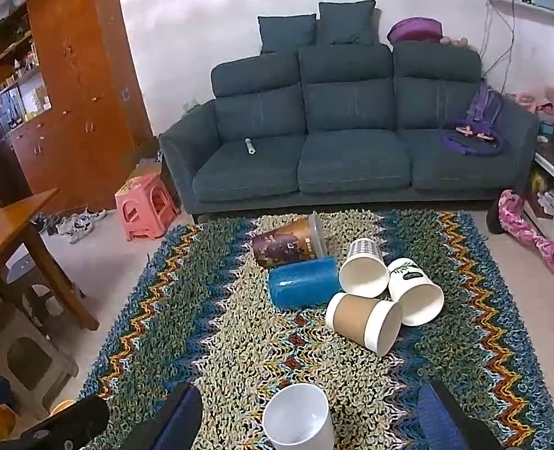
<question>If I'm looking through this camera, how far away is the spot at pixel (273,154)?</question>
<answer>About 194.6 centimetres from the camera.</answer>
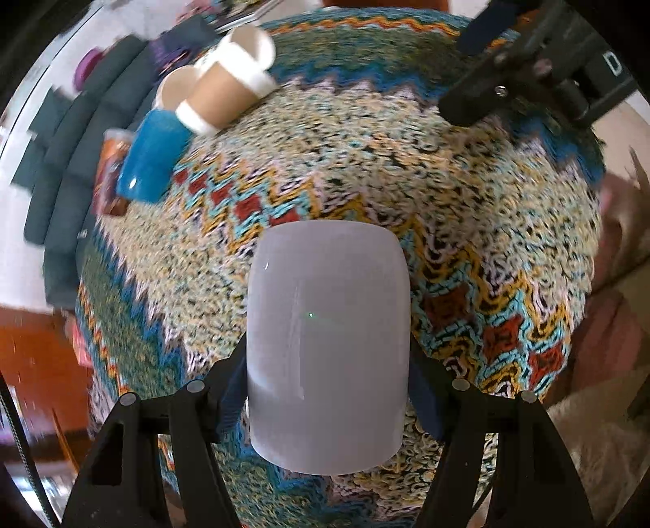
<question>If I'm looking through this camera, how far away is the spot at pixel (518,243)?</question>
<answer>About 11.0 centimetres from the camera.</answer>
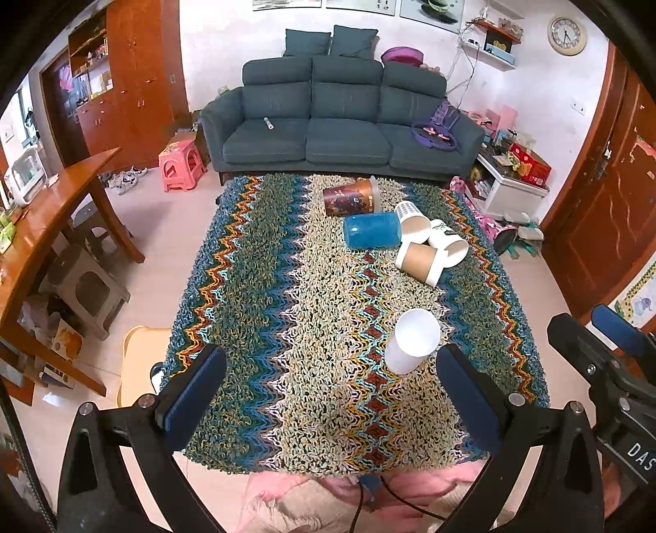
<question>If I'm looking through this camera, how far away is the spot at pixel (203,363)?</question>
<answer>About 8.6 centimetres from the camera.</answer>
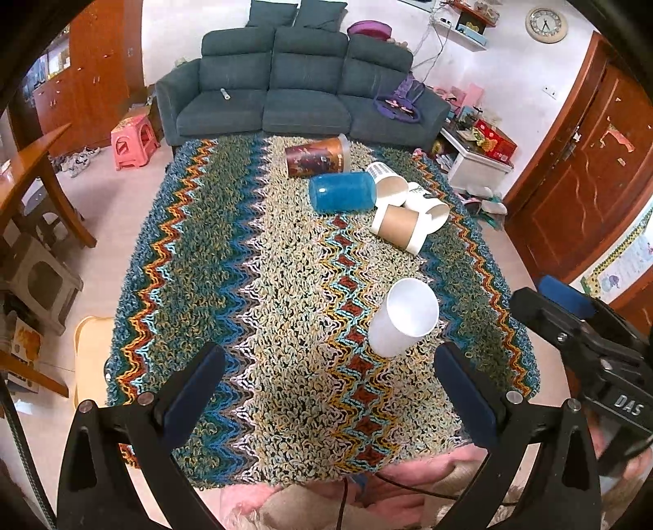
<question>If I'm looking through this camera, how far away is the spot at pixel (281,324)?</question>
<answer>About 29.0 centimetres from the camera.</answer>
